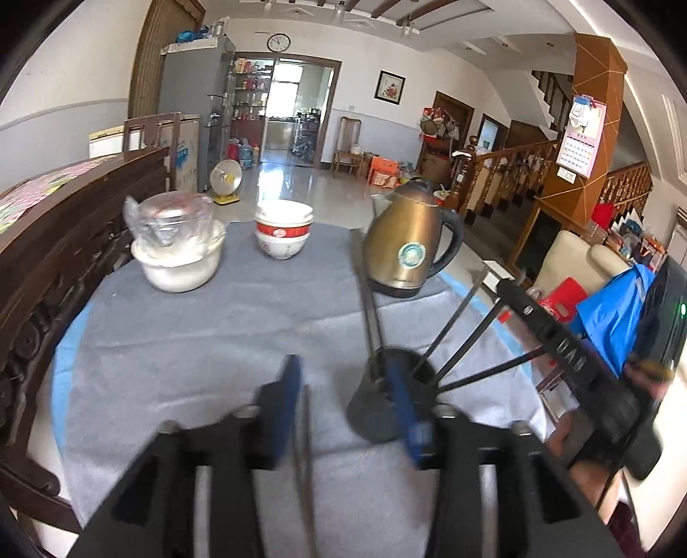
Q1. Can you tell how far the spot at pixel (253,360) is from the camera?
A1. 348 mm

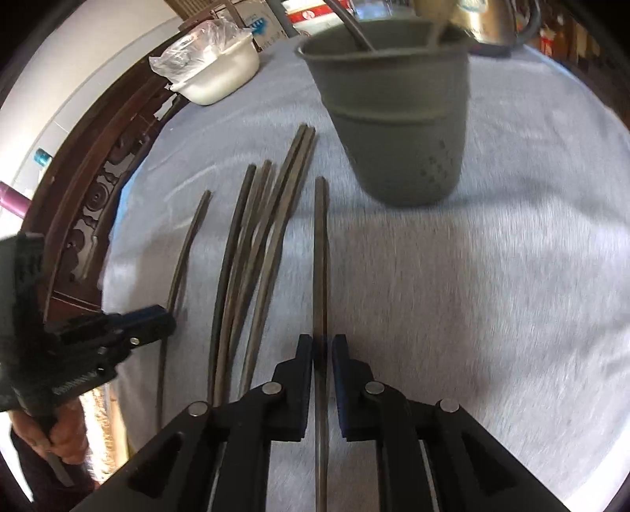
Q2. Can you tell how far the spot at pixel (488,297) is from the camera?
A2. 108 mm

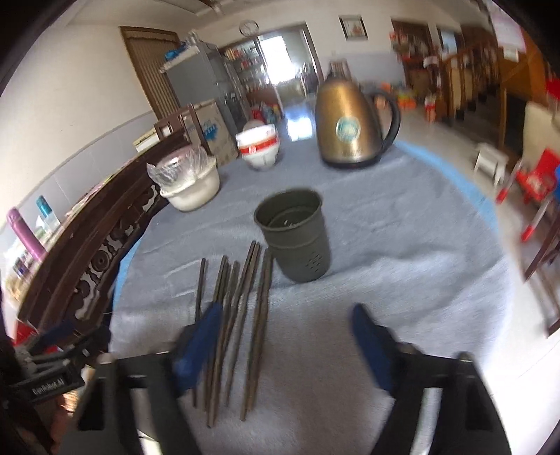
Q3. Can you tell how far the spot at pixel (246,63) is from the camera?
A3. 3141 mm

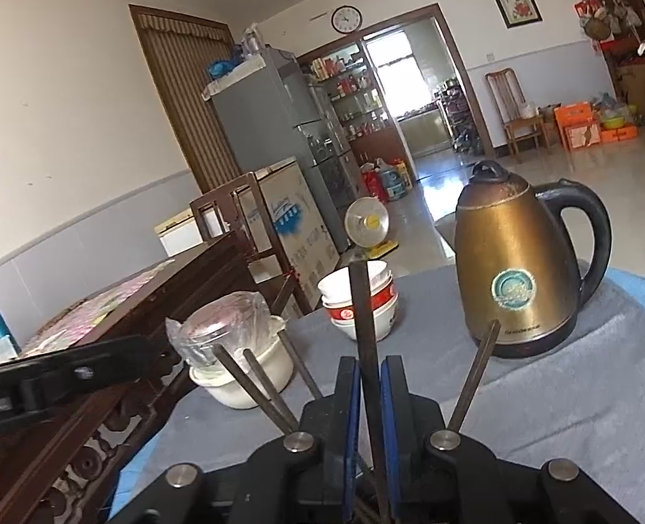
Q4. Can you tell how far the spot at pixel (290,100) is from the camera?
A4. 2824 mm

